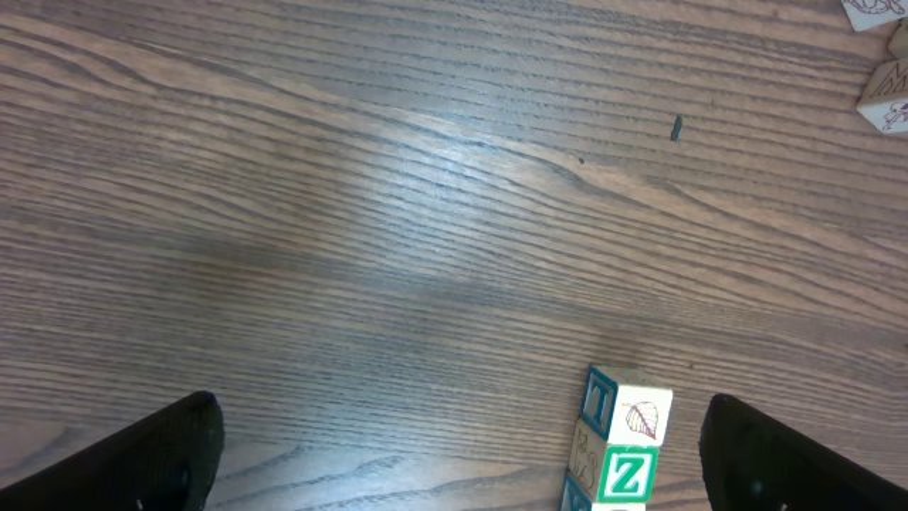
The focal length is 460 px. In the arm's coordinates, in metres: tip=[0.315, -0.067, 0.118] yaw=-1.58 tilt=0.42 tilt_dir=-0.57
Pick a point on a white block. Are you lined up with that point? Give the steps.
White block: pixel (884, 100)
Going straight down, the gripper lands at: (392, 299)
Offset right in the image ≈ 0.267 m
Offset up in the image ≈ 0.104 m
Image right, in the arm's axes = (cos(yaw), sin(yaw)) = (cos(-1.58), sin(-1.58)) = (-0.009, -1.000)
Image up, in the arm's axes = (-sin(yaw), cos(yaw)) = (1.000, -0.009)
Move = offset right * image right + offset up * image up = 0.267 * (-0.009, -1.000) + 0.104 * (1.000, -0.009) = (0.102, -0.268) m
Target = tip + move = (0.315, -0.067) + (0.102, -0.268) = (0.417, -0.335) m
Distance to move = sqrt(0.102^2 + (-0.268)^2) = 0.287 m
Lined up (within 0.02 m)? 0.287 >= 0.02, so no
